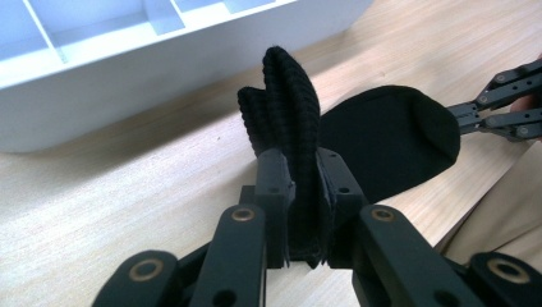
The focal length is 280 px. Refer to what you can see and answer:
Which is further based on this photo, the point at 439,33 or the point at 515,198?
the point at 515,198

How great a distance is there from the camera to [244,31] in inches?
5.85

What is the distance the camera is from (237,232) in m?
0.064

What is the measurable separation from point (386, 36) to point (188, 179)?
23.6 centimetres

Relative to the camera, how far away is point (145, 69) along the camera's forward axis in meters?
0.131

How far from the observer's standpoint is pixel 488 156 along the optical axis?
28.1 centimetres

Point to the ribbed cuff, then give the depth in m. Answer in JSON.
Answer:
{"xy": [288, 101], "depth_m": 0.121}

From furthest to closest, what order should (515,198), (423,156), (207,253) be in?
(515,198) > (423,156) > (207,253)

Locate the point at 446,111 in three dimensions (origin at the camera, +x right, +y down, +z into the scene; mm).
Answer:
(122, -29, 192)

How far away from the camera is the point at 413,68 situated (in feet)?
0.906

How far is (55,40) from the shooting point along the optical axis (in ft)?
0.563

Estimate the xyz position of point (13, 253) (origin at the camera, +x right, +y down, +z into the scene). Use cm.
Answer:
(-13.0, 5.0, 13.9)

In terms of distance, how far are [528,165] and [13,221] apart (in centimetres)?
48.5

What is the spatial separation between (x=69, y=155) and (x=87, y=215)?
3.6cm

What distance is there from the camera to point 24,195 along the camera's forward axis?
0.147 m

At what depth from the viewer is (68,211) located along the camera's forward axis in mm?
151

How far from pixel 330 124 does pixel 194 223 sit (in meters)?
0.122

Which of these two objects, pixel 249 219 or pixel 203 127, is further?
pixel 203 127
